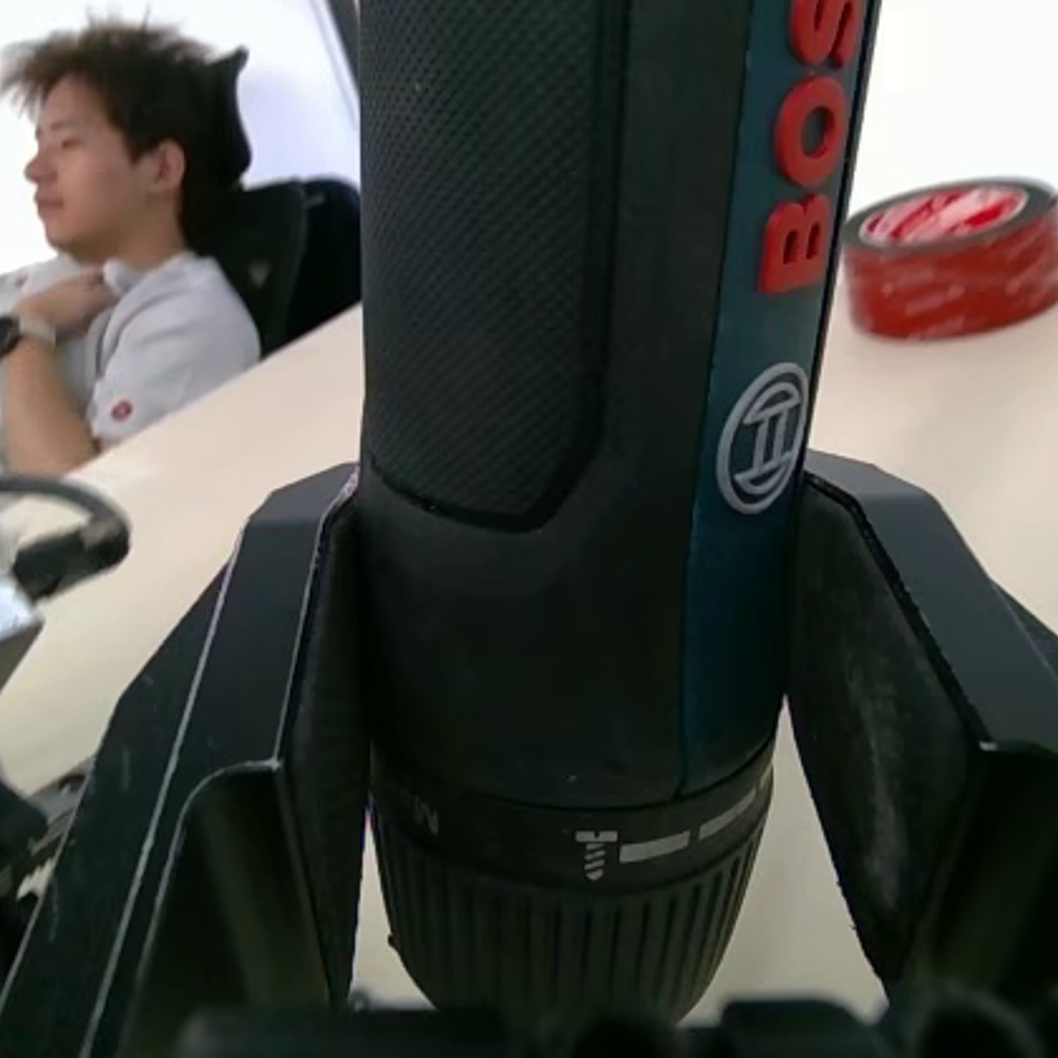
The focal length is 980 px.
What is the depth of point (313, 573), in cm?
7.2
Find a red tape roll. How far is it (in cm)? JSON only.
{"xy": [961, 258], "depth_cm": 46.8}
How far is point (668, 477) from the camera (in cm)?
6.7
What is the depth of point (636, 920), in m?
0.083
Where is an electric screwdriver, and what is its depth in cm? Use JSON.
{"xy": [613, 51], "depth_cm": 5.8}
